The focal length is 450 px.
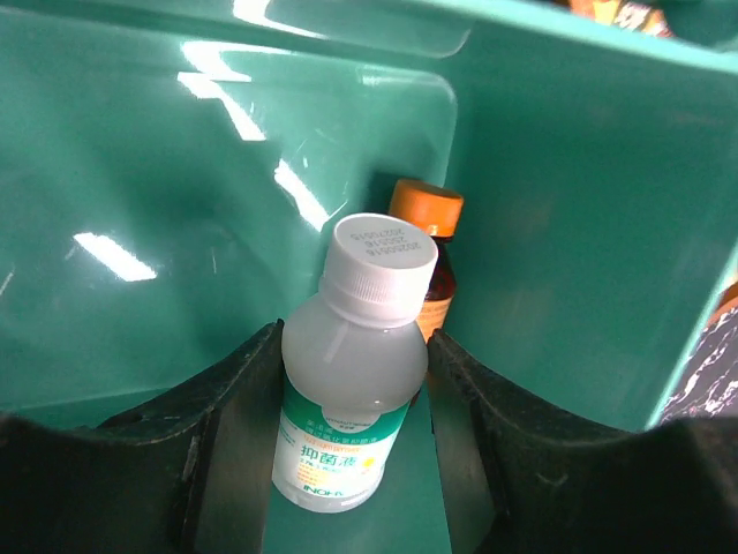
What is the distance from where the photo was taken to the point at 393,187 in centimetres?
20.7

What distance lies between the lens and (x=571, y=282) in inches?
6.23

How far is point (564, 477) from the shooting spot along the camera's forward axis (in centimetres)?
4.9

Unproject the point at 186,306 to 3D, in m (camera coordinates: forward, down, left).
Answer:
(0.189, 0.011, 0.073)

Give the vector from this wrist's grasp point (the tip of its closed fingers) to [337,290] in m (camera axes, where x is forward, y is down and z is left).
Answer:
(-0.033, -0.016, 0.004)

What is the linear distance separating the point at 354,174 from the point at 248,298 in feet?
0.23

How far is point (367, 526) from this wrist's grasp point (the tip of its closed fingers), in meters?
0.08

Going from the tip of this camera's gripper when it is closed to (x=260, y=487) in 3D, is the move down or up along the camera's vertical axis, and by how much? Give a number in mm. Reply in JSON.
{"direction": "down", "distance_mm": 30}

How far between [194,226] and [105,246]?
0.03m

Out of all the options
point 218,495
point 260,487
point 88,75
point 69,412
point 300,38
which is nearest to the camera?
point 218,495

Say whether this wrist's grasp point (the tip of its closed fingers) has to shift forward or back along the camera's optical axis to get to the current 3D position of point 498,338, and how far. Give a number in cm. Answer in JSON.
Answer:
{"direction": "forward", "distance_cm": 4.2}

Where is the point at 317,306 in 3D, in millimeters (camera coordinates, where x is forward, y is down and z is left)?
(125, 7, 12)

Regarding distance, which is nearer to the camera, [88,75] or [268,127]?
[88,75]

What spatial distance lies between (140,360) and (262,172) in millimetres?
95

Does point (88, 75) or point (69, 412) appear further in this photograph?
point (69, 412)

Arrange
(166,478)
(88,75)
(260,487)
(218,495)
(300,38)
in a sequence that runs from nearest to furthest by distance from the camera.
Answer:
(166,478)
(218,495)
(260,487)
(88,75)
(300,38)

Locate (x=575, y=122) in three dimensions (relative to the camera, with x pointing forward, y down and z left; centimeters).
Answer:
(14.7, -5.1, -7.0)

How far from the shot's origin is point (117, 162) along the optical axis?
6.16 inches

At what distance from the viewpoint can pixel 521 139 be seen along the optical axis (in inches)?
6.79

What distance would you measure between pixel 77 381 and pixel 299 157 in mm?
128

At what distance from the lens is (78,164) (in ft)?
0.50

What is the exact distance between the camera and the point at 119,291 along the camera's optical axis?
0.17 metres

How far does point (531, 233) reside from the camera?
0.17 m

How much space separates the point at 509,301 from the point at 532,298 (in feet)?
0.04

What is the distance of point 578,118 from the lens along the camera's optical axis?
0.14 meters

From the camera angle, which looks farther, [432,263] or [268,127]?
[268,127]

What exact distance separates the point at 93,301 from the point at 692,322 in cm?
20.1
